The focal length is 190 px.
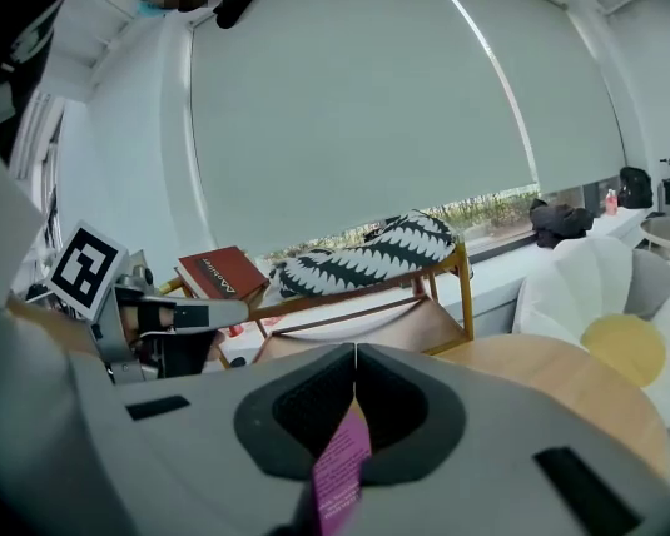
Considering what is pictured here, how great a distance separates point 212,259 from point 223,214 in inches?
20.42

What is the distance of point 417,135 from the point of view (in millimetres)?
668

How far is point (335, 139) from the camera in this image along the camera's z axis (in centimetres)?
72.3

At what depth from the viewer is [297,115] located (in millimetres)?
712

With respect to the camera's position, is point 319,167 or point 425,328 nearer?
point 425,328

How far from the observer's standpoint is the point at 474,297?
62.9cm

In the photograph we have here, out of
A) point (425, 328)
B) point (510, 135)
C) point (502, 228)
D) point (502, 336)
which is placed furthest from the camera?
point (502, 228)

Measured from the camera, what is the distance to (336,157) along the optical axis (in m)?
0.745

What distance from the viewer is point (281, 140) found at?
0.755 metres

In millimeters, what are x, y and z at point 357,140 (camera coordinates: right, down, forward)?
(89, -552, 712)

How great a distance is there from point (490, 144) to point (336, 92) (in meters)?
0.779

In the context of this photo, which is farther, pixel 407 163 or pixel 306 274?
pixel 407 163

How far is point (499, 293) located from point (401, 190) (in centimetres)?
60.8

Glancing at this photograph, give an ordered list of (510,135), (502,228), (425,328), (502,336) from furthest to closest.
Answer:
1. (502,228)
2. (510,135)
3. (425,328)
4. (502,336)

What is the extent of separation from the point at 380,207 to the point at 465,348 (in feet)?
2.058

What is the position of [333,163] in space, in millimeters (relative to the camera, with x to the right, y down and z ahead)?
(-12, -455, 754)

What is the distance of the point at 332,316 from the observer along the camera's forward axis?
90.6 centimetres

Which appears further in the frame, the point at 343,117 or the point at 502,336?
the point at 343,117

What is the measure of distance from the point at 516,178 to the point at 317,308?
127.2cm

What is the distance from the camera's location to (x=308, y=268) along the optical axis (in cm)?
36.8

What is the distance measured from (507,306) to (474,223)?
55.2 cm

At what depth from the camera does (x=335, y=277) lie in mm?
327

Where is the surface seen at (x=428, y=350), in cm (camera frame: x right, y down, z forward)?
(21.9, 19.9, 40.0)
